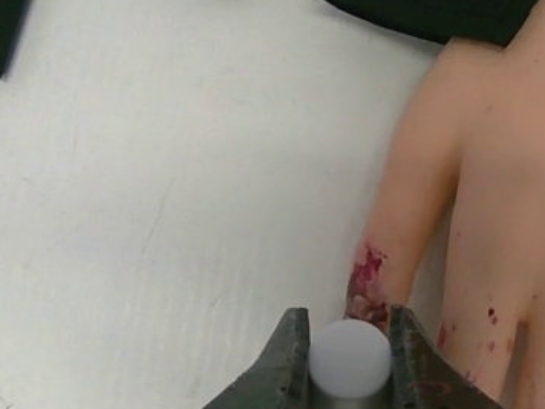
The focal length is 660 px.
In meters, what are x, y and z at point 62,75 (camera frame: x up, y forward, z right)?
(0.040, 0.218, -0.064)

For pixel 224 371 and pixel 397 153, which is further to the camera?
pixel 224 371

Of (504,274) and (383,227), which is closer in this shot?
(504,274)

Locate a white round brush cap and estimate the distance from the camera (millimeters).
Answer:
[349, 359], 115 millimeters

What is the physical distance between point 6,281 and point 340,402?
5.23 inches

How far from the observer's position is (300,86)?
0.639 feet

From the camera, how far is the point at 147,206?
202 mm

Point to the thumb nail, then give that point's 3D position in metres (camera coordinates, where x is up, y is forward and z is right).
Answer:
(369,276), at (-0.017, 0.157, 0.024)

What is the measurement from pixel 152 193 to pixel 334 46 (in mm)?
69

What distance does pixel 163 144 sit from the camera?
0.668 feet

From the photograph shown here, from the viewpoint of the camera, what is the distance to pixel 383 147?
184mm

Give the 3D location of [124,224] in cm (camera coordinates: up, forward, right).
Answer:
(-0.6, 20.3, -4.3)

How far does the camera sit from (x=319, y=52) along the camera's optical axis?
0.195m

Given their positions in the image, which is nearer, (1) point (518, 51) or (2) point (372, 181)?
(1) point (518, 51)

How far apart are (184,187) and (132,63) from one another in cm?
4.3

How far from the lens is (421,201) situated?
0.520 ft

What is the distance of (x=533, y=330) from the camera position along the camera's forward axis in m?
0.138

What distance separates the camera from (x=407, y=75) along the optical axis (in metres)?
0.186

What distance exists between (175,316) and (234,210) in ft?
0.114
